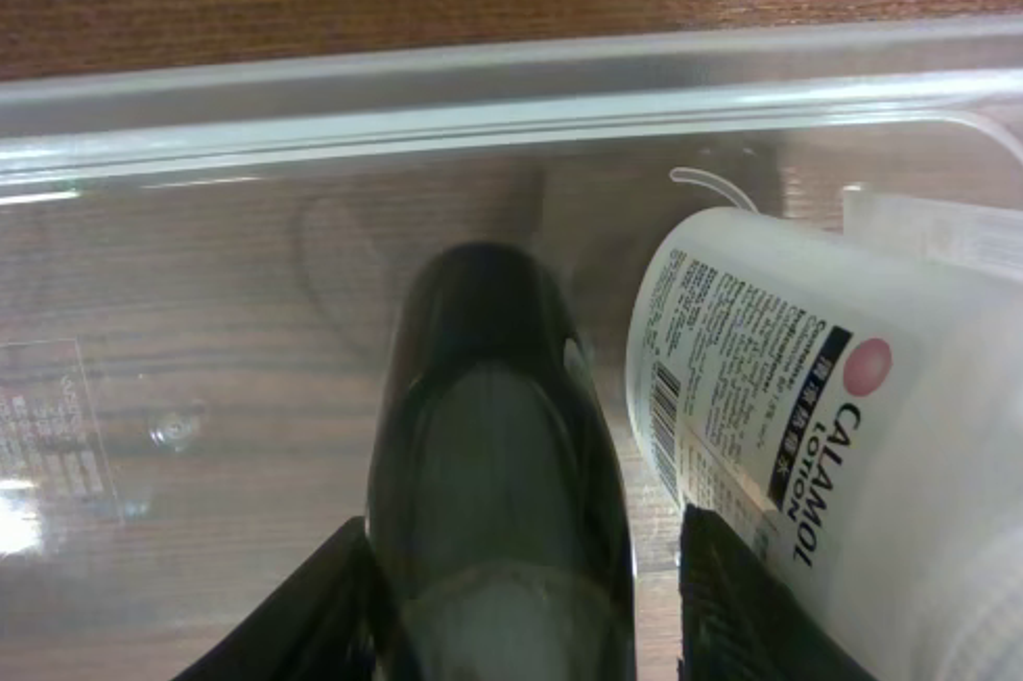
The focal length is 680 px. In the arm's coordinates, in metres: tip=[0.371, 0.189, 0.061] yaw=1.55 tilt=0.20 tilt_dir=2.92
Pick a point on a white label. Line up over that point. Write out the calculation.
White label: at (980, 237)
Spot straight below the gripper: (502, 553)
Gap right in the picture ≈ 0.114 m
Gap up in the picture ≈ 0.035 m
Picture right, in the arm's axes = (cos(yaw), sin(yaw)) = (cos(1.55), sin(1.55)) = (0.021, 1.000)
Picture up, in the arm's axes = (-sin(yaw), cos(yaw)) = (-1.000, 0.021)
Move = gap right × picture right + gap up × picture up = 0.114 × (0.021, 1.000) + 0.035 × (-1.000, 0.021) = (-0.033, 0.115) m
Target = tip + move = (0.371, 0.189) + (-0.033, 0.115) = (0.338, 0.304) m
Distance to move = √((-0.033)² + 0.115²) = 0.120 m
Already lined up (within 0.02 m)? 0.120 ≥ 0.02, so no
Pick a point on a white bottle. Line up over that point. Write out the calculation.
White bottle: at (911, 414)
Spot straight below the gripper: (502, 553)
Gap right in the picture ≈ 0.038 m
Gap up in the picture ≈ 0.031 m
Picture right, in the arm's axes = (cos(yaw), sin(yaw)) = (cos(1.55), sin(1.55)) = (0.021, 1.000)
Picture up, in the arm's axes = (-sin(yaw), cos(yaw)) = (-1.000, 0.021)
Move = gap right × picture right + gap up × picture up = 0.038 × (0.021, 1.000) + 0.031 × (-1.000, 0.021) = (-0.030, 0.039) m
Target = tip + move = (0.371, 0.189) + (-0.030, 0.039) = (0.341, 0.228) m
Distance to move = √((-0.030)² + 0.039²) = 0.049 m
Already lined up (within 0.02 m)? 0.049 ≥ 0.02, so no
